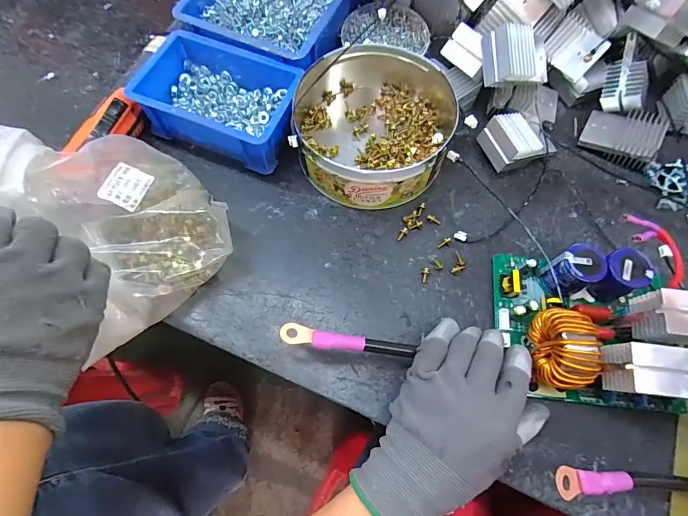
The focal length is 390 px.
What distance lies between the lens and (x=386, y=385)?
317 mm

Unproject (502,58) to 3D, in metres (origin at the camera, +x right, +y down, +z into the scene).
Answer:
(0.147, -0.185, 0.359)

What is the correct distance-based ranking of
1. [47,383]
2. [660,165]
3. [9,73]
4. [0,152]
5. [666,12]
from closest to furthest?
[47,383] < [0,152] < [666,12] < [660,165] < [9,73]

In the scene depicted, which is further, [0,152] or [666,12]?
[666,12]

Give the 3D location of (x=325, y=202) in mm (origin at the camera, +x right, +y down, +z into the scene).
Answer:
(-19, -54, 381)

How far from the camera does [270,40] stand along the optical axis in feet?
1.343

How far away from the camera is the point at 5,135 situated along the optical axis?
279 millimetres

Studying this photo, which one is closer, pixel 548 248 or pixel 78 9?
pixel 548 248

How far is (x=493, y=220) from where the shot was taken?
375mm

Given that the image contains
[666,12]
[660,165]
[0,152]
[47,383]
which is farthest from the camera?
[660,165]

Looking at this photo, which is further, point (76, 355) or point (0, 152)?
point (0, 152)

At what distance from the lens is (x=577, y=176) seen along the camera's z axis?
0.390 meters

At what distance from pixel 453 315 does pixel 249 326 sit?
179mm

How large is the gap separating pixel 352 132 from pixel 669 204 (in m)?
0.317

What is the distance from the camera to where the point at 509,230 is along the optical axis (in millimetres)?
371

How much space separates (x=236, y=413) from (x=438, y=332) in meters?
0.845

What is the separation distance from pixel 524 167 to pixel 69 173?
414mm

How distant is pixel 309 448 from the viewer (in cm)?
99.8

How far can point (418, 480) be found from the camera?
0.262 meters

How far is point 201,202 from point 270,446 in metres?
0.830

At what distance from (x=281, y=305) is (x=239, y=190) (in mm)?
125

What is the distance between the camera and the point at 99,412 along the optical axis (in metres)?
0.436

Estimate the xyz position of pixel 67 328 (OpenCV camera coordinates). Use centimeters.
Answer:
(-17.0, 4.3, 23.8)
